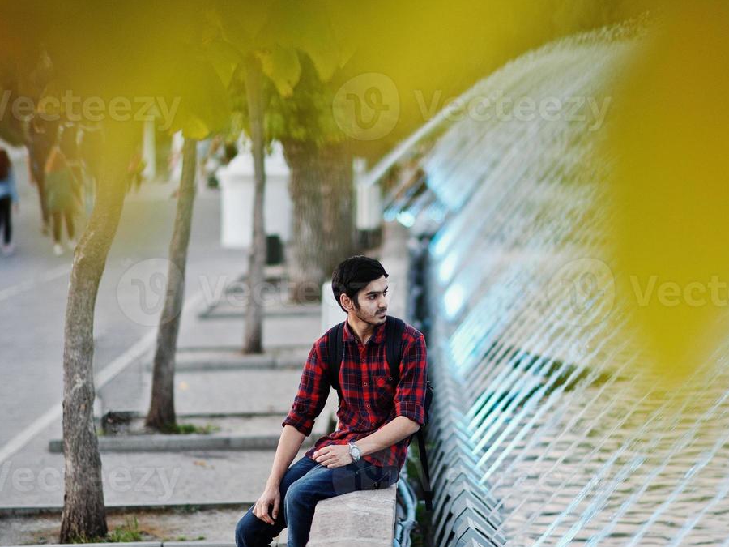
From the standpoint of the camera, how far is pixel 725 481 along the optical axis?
352 inches

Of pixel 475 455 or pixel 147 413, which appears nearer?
pixel 475 455

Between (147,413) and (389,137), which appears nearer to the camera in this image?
(147,413)

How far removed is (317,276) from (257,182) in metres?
5.06

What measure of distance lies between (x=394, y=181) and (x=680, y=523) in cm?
2440

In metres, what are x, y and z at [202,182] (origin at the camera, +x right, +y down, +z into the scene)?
(-5.19, -2.90, 49.06)

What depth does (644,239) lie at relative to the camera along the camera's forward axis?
513cm

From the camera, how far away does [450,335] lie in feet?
45.6

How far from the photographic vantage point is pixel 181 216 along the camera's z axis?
11.2 meters

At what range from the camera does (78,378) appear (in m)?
8.02

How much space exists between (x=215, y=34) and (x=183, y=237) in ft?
17.1

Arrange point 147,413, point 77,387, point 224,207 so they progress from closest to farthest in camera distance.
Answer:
1. point 77,387
2. point 147,413
3. point 224,207

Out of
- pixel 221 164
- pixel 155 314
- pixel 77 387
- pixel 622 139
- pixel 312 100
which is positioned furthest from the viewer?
pixel 221 164

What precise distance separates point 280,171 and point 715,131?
2328cm

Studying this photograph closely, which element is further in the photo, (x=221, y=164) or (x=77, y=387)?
(x=221, y=164)

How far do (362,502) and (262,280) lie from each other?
8828 mm

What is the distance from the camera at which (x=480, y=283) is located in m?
16.0

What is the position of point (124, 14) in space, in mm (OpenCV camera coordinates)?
(-732, -788, 4705)

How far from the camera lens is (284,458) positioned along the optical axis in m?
5.78

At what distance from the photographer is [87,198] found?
1224 inches

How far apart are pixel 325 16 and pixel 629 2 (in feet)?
4.43

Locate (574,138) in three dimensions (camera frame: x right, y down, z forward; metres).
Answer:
(1.98, -1.27, 14.31)

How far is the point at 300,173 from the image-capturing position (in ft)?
63.0
